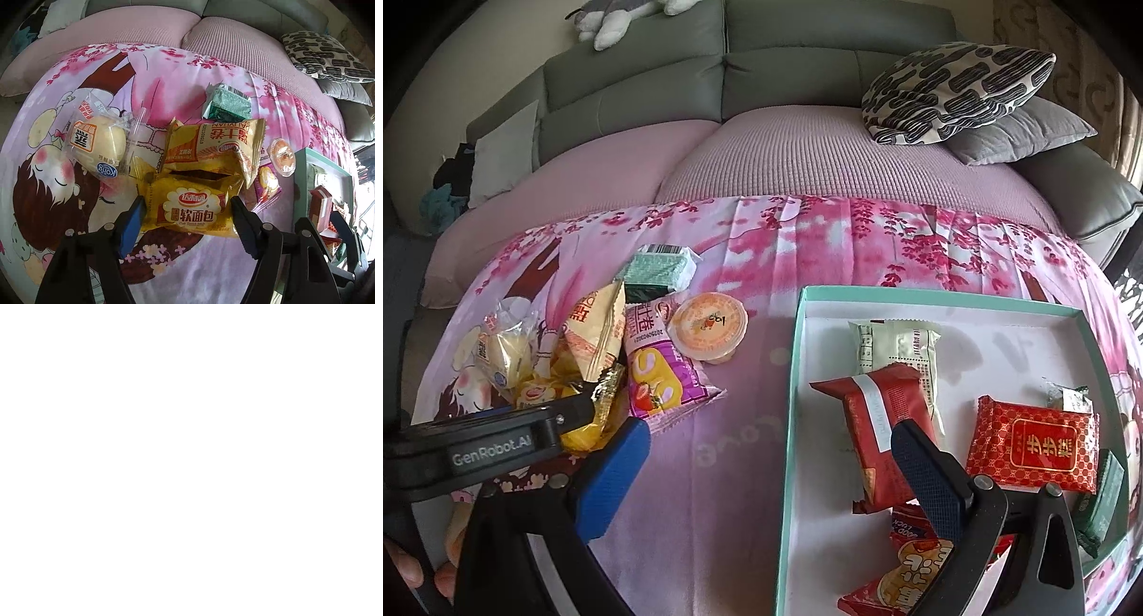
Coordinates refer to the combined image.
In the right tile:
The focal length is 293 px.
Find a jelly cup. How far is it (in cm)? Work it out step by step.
Position in the image: (710, 326)
Opposite edges: (687, 357), (729, 295)
Apparent span = √((729 − 687)² + (357 − 295)²) = 75 px
Real span ≈ 4.7 cm
Distance = focal length × real span ÷ apparent span = 293 × 4.7 ÷ 75 = 18.4 cm
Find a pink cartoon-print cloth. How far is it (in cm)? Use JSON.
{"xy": [744, 464], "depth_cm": 15.6}
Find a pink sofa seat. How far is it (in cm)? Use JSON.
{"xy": [810, 156], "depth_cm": 36.9}
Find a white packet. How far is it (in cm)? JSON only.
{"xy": [896, 350], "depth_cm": 16.5}
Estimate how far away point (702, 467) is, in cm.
15.6
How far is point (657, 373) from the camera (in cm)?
15.9
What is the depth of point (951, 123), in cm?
31.2
